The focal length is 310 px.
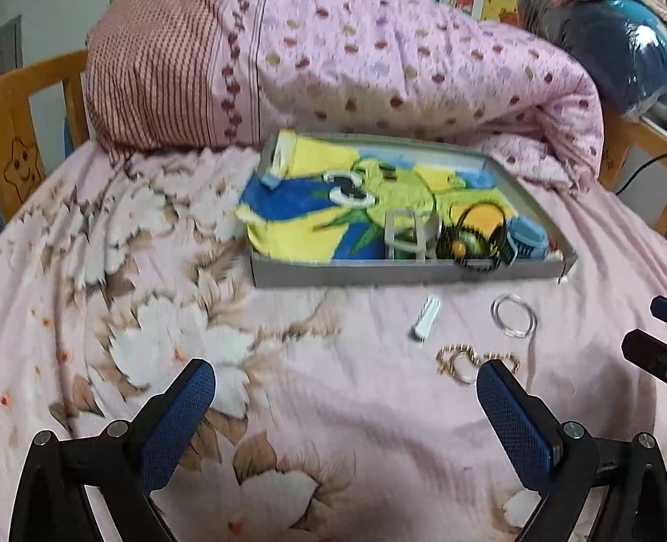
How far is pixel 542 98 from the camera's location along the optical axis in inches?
14.29

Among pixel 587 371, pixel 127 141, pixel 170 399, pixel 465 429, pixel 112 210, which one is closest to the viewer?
pixel 170 399

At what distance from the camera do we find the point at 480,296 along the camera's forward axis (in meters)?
0.261

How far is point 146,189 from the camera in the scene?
342 mm

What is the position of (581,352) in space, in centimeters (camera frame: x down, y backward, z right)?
(7.6, -21.4, 23.0)

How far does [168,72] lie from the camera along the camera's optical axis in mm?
312

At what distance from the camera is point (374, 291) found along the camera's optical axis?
0.841 feet

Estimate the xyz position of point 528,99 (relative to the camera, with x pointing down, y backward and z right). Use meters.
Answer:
(-0.272, -0.366, 0.305)

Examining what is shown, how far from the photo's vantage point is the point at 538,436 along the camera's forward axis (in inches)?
2.31

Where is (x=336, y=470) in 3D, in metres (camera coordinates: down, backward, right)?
(0.110, -0.147, 0.001)

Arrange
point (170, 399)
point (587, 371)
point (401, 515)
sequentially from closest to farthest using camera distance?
point (170, 399)
point (401, 515)
point (587, 371)

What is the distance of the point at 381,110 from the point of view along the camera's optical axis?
0.387 metres

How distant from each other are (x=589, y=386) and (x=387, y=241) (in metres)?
0.225

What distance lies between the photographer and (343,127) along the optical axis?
0.415m

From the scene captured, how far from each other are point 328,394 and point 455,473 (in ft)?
0.306

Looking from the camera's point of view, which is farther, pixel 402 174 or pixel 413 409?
pixel 402 174

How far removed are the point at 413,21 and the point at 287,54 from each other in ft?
0.685

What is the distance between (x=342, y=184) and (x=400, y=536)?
1.173ft

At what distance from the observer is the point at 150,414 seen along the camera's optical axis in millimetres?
69

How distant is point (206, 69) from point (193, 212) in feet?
0.660

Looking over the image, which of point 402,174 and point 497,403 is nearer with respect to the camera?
point 497,403

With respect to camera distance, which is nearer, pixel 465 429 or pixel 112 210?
pixel 465 429

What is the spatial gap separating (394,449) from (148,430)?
14.1 centimetres
